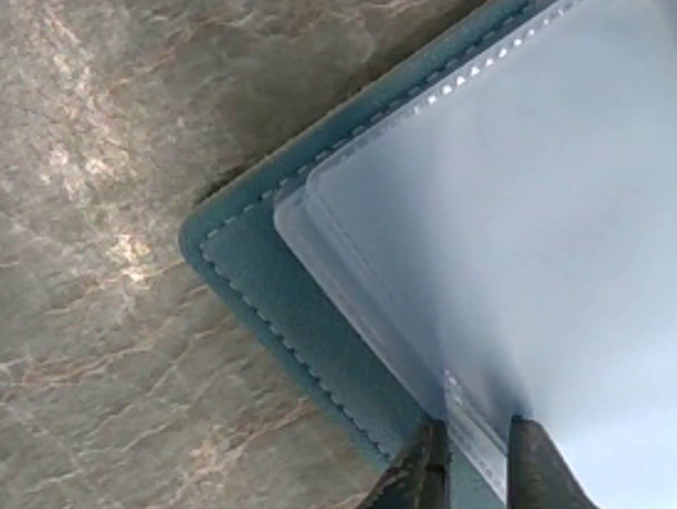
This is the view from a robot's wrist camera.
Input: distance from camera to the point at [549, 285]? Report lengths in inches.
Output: 5.5
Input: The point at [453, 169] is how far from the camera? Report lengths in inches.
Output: 5.3
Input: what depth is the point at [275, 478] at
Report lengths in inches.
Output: 6.1
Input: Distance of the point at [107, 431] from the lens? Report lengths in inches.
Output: 6.0
